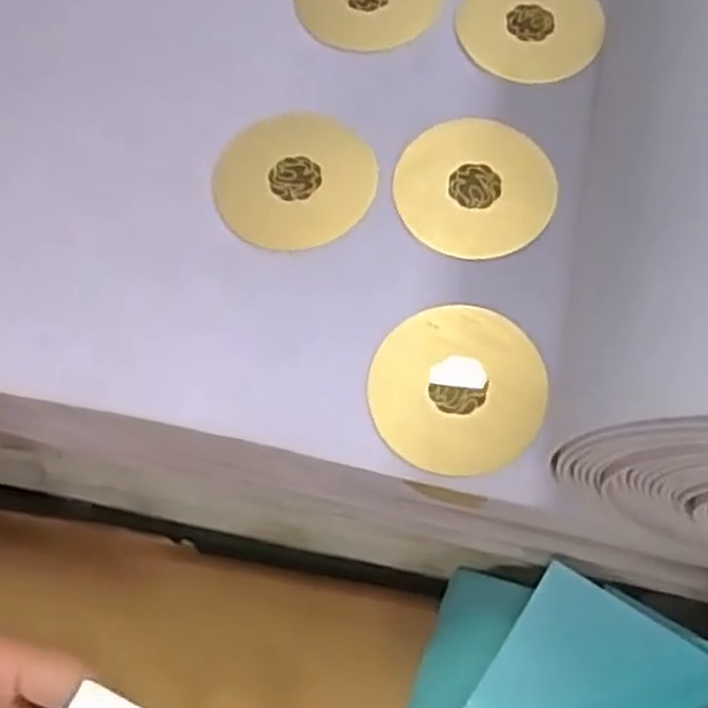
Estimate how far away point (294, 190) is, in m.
0.308
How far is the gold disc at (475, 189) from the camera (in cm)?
30.9
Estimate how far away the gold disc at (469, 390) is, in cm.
28.3
